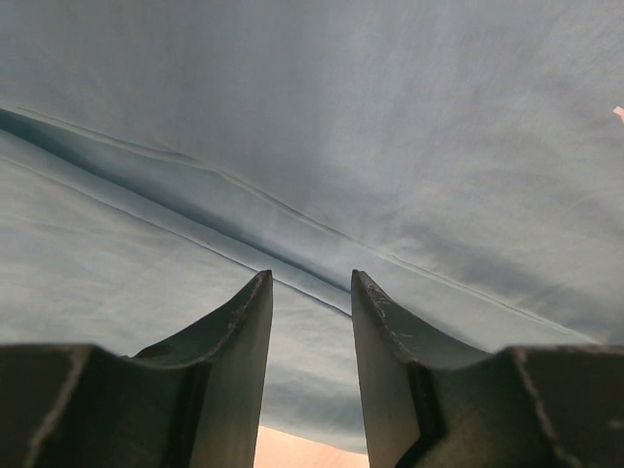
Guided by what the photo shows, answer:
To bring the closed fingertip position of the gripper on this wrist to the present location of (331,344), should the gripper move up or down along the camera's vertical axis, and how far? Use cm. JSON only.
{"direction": "down", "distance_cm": 3.2}

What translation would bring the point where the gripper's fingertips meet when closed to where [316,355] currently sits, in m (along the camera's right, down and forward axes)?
(0.002, 0.038, 0.028)

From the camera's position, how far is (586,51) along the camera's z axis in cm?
12.5

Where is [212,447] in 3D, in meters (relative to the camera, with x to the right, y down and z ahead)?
(-0.019, 0.037, 0.065)

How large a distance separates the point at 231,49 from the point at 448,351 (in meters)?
0.116

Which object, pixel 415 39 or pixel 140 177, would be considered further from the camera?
pixel 140 177

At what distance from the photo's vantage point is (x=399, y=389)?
63mm

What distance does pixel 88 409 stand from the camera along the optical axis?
33 millimetres

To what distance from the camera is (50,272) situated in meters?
0.163

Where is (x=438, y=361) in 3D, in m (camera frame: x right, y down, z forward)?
(0.021, 0.021, 0.063)

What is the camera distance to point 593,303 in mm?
176

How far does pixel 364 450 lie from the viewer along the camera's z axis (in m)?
0.214

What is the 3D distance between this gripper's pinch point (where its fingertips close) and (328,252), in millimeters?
18

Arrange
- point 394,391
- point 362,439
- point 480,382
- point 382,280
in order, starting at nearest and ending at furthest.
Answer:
point 480,382 → point 394,391 → point 382,280 → point 362,439

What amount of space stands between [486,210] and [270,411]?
0.145 m

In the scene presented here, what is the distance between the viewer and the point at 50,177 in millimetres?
143

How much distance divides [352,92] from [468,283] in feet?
0.326

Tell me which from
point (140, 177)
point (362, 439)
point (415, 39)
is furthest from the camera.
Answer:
point (362, 439)

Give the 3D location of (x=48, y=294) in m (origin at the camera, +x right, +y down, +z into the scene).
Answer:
(-0.125, 0.025, 0.168)

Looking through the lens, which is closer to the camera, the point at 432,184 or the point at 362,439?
the point at 432,184

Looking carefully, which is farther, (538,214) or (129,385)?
(538,214)

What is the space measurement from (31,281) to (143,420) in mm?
163

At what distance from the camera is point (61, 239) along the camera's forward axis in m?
0.156

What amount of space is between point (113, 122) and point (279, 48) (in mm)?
67

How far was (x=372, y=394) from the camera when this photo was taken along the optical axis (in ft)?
0.299

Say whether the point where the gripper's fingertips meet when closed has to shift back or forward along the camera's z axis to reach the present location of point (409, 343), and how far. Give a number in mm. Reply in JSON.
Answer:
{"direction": "back", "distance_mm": 73}

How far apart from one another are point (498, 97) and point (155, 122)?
12.7cm
